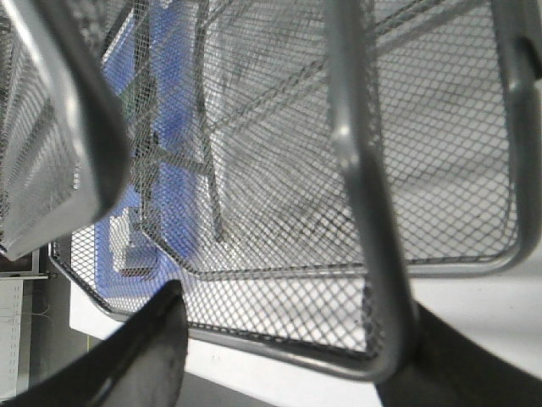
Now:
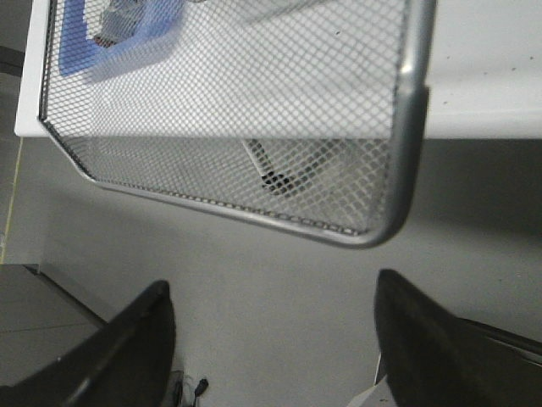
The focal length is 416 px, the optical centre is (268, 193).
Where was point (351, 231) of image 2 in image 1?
moved
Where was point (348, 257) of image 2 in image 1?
hidden
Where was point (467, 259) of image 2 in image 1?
out of view
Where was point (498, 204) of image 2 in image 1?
out of view
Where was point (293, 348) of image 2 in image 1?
out of view
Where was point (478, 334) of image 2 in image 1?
on the gripper
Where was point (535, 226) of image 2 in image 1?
out of view
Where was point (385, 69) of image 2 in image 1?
hidden
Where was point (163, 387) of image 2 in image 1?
on the gripper
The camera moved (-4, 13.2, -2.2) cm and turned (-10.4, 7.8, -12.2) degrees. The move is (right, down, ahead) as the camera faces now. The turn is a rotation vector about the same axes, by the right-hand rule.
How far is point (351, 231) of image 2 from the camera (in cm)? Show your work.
Same point in image 1: it moved, so can't triangulate
Depth by eye: about 12.7 cm
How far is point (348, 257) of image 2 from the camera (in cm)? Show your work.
Same point in image 1: hidden, so can't triangulate
Depth by eye: about 115.1 cm
